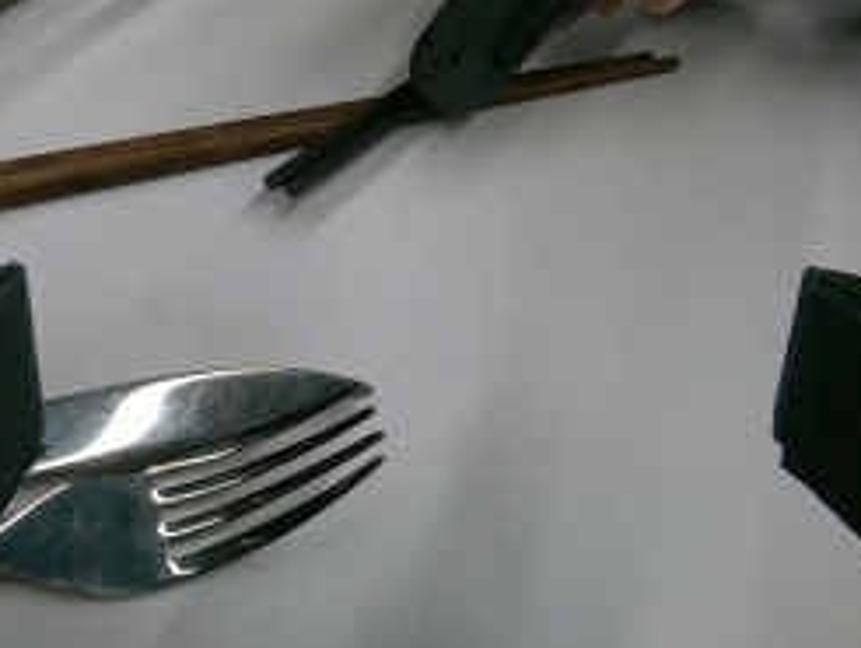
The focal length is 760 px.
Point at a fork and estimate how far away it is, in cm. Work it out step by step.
Pixel: (89, 544)
Opposite edges: (160, 462), (188, 574)
Apparent span = sqrt((188 - 160)^2 + (574 - 462)^2) = 115 px
True span ≈ 2.1 cm
Depth = focal length * true span / apparent span = 760 * 2.1 / 115 = 13.9 cm
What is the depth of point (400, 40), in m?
0.252
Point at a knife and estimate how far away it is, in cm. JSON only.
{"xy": [120, 425], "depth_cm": 14.6}
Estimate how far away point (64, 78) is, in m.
0.216
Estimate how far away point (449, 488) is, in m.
0.151
